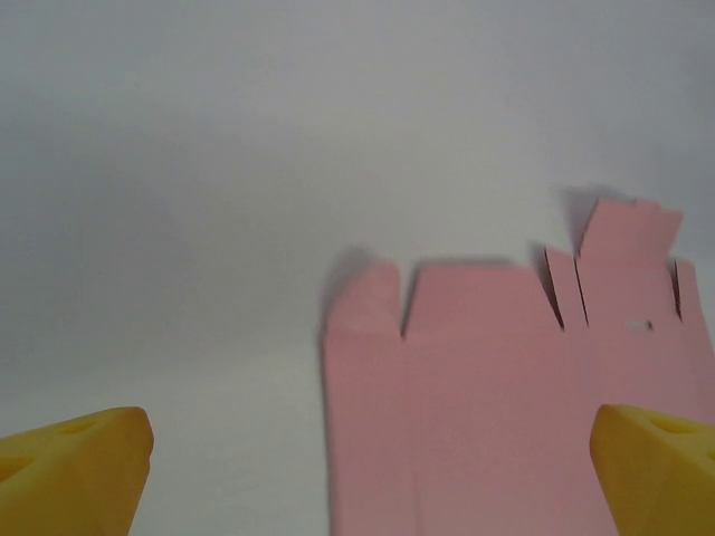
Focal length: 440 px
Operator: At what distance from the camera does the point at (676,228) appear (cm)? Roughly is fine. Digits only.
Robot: 35
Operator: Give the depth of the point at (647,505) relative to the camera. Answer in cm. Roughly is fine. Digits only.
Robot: 8
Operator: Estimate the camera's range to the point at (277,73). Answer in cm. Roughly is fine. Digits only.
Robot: 22
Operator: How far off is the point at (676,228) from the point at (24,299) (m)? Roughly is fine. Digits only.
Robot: 0.42
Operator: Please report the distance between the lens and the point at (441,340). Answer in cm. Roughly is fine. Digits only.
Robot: 22
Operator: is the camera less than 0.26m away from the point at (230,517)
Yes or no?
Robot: Yes.
